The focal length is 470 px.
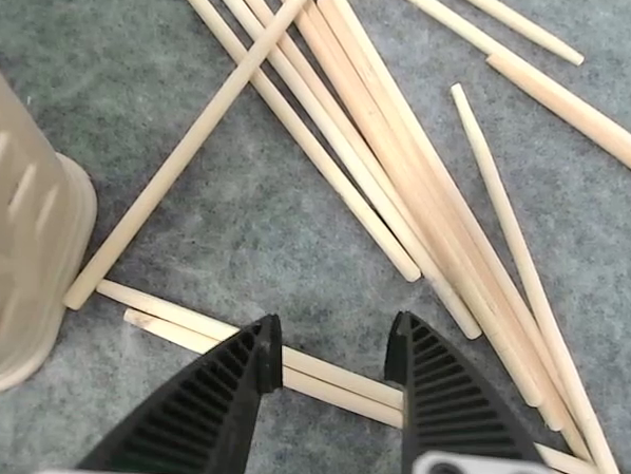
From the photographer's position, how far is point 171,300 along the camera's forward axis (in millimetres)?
151

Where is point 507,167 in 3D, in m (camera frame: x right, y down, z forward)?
(0.075, -0.027, 0.186)

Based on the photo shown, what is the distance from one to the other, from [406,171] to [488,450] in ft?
0.35

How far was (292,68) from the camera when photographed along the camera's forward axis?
0.17 metres

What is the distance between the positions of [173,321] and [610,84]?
8.01 inches

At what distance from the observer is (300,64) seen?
0.17 m

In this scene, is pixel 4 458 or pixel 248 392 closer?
pixel 248 392

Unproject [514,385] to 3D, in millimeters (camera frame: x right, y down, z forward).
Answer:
(68, 51, 163)

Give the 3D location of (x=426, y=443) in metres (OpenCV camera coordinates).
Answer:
(0.019, 0.036, 0.082)

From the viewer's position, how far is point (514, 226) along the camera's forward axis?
174 mm

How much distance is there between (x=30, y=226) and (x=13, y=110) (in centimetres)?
3.2

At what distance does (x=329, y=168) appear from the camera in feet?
0.55

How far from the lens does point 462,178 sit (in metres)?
0.18

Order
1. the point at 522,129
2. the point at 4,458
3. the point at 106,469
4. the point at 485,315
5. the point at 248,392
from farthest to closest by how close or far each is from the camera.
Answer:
1. the point at 522,129
2. the point at 485,315
3. the point at 4,458
4. the point at 248,392
5. the point at 106,469

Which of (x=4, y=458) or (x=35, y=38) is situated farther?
(x=35, y=38)

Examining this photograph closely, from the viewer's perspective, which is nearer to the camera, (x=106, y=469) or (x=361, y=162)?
(x=106, y=469)

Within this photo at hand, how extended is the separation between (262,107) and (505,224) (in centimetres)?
9.9

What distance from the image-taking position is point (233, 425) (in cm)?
9.1

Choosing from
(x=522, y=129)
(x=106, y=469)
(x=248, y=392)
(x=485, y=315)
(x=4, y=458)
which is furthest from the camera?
(x=522, y=129)

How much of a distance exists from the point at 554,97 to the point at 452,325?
10.4cm

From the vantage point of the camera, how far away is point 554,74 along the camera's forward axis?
0.662 feet

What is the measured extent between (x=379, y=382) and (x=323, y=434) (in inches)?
0.95

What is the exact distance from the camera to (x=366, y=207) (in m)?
0.17
